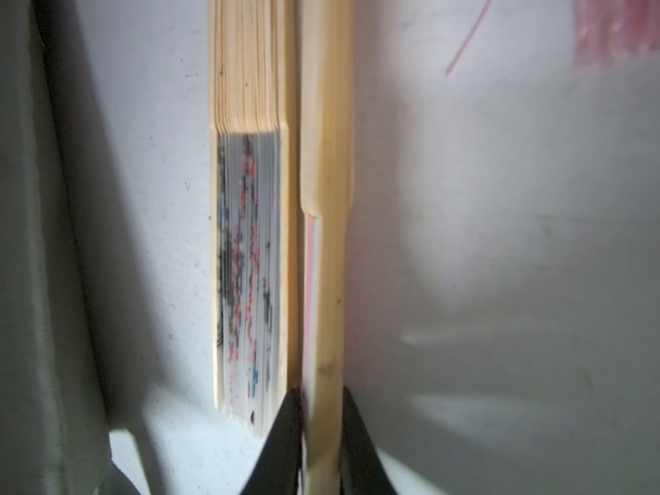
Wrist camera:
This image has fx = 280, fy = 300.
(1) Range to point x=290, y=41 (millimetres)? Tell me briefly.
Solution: 82 millimetres or so.
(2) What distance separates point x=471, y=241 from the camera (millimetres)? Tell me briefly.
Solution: Roughly 72 millimetres.
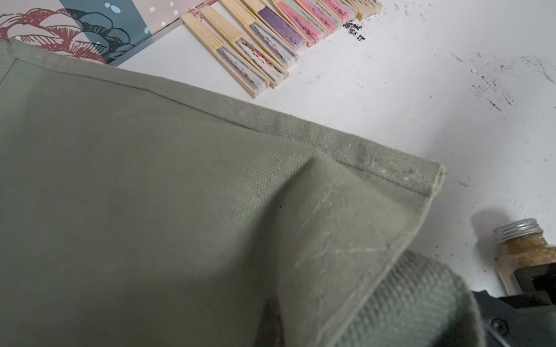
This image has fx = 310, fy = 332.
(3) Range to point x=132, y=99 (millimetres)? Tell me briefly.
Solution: 148 millimetres or so.
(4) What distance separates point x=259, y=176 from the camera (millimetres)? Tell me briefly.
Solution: Roughly 106 millimetres.
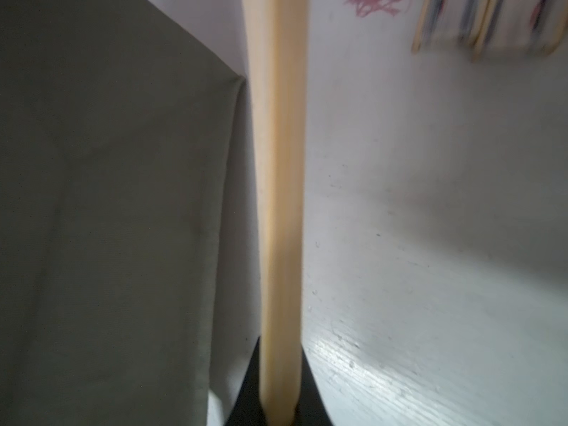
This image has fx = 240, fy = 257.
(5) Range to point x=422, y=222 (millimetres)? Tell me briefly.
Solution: 144 millimetres or so.
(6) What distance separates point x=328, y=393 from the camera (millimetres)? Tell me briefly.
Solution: Roughly 176 millimetres.
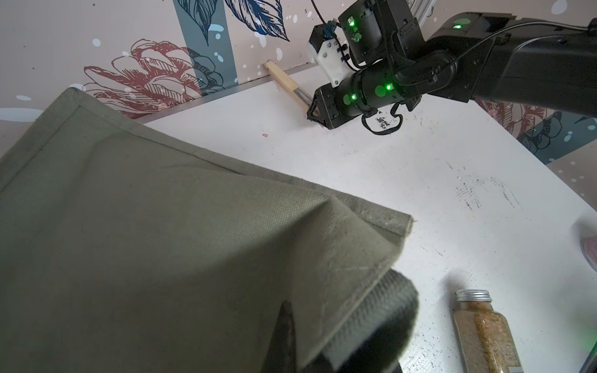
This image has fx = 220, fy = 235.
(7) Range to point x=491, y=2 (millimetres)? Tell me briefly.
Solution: 532 millimetres or so.
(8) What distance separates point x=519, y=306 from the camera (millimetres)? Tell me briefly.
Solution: Roughly 381 millimetres.
